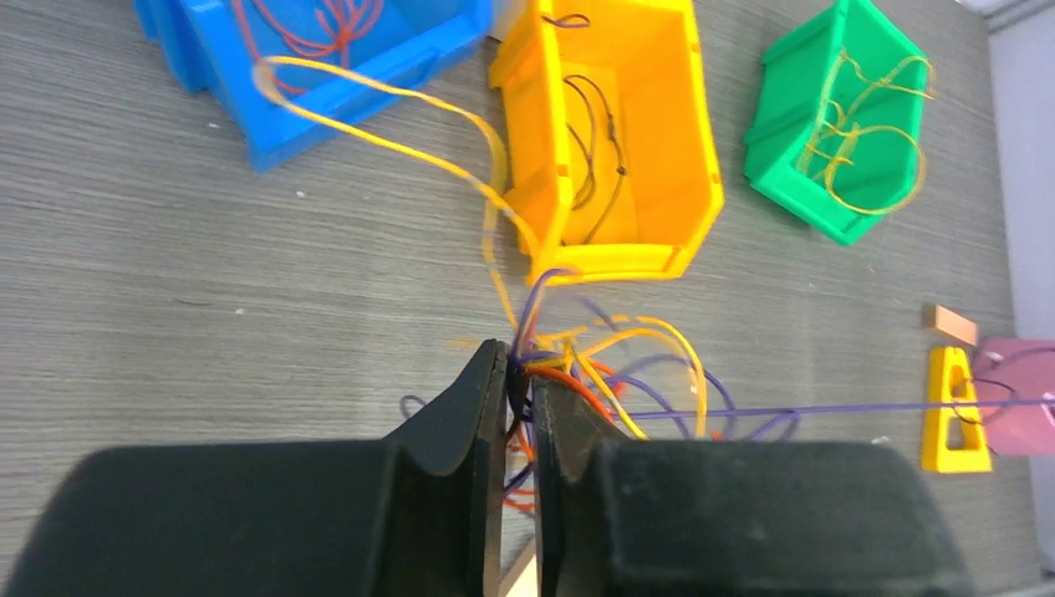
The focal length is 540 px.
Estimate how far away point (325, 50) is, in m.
0.316
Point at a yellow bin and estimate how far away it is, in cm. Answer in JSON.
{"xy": [617, 199], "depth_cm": 40.0}
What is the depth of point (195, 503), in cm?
3.2
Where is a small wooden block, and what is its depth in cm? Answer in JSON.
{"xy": [943, 320], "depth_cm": 55.8}
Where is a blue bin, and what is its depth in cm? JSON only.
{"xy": [441, 37], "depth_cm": 29.4}
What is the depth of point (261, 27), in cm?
30.2
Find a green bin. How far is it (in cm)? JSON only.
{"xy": [811, 80], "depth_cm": 42.1}
